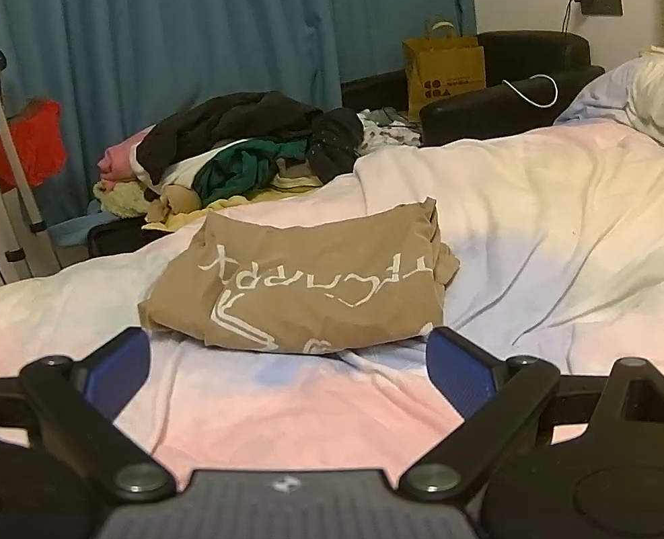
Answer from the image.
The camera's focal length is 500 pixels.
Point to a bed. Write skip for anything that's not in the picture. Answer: [584, 229]
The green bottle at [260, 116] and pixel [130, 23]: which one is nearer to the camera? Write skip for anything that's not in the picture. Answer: skip
